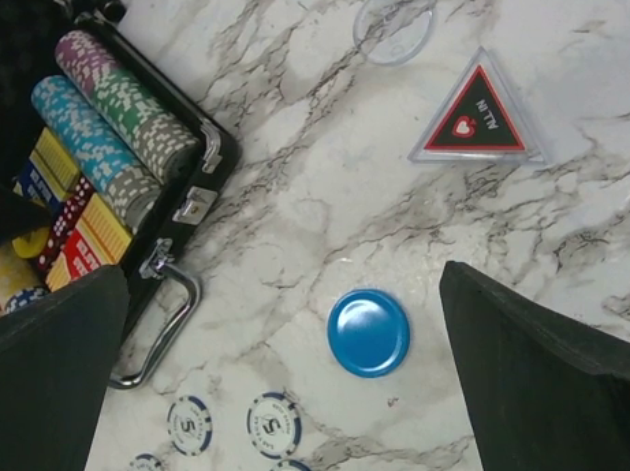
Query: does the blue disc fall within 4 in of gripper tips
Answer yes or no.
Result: No
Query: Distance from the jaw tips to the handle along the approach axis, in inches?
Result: Along the gripper's pointing direction, the handle lies ahead of the fingertips by 4.8 in.
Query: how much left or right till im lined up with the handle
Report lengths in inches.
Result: With respect to the gripper tips, the lateral displacement of the handle is 3.5 in left.
